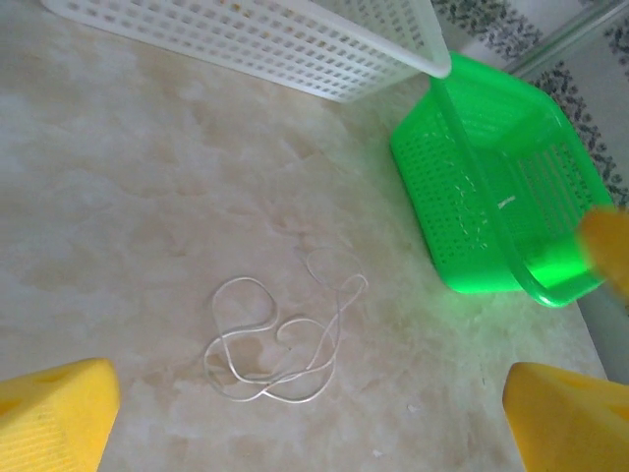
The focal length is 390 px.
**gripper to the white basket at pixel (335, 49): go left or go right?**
right

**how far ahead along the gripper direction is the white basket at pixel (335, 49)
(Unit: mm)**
263 mm

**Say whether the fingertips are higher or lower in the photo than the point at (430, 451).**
higher

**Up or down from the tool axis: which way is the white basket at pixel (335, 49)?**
up

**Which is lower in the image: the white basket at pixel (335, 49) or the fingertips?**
the fingertips

